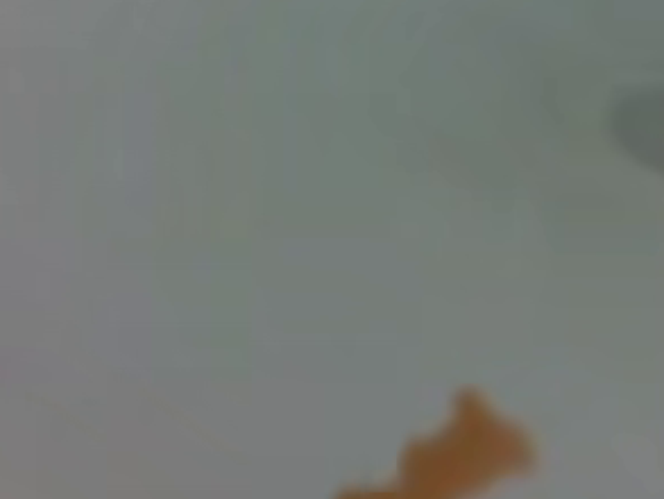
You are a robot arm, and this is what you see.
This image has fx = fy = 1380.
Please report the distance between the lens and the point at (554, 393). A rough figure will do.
Along the camera's viewing axis, the point at (554, 393) is 38 cm out.
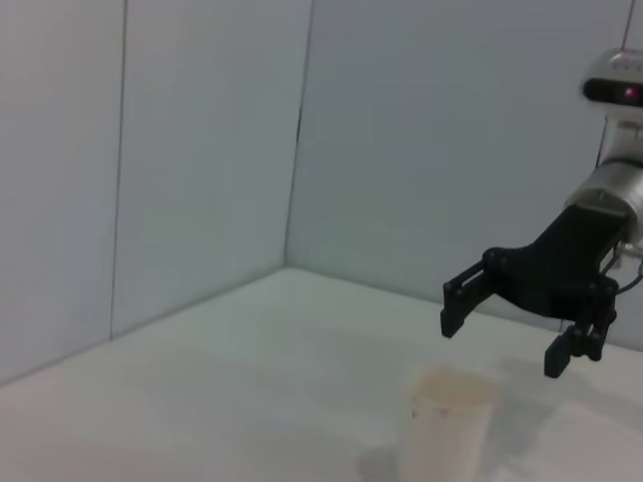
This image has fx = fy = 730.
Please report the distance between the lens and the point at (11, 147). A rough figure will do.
Along the camera's viewing axis, the point at (11, 147) is 57 cm out.
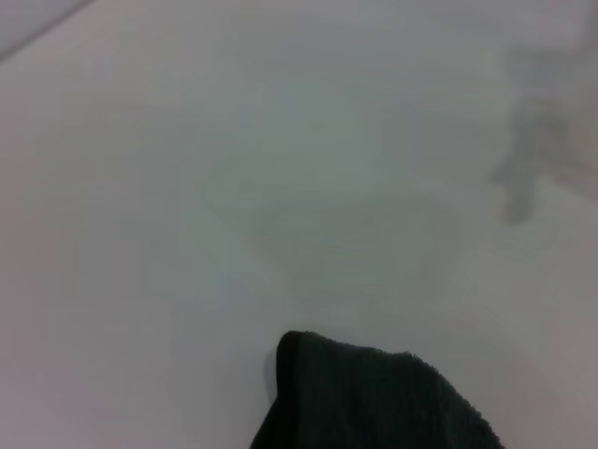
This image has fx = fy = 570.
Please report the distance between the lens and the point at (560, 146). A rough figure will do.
Along the camera's viewing axis, the point at (560, 146) is 32 cm out.
